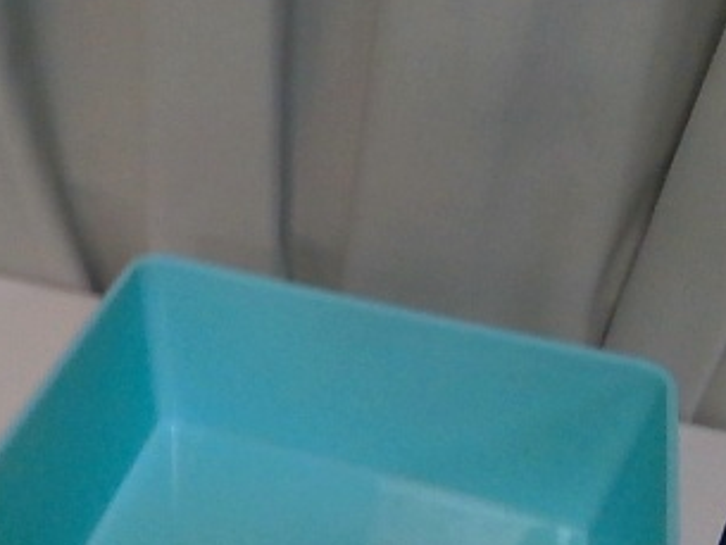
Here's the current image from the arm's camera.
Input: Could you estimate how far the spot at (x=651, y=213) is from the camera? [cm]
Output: About 45.6 centimetres.
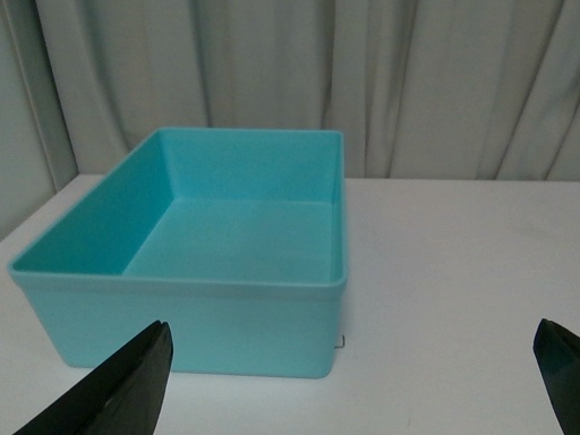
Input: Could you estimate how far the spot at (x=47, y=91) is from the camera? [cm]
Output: About 62.4 centimetres.
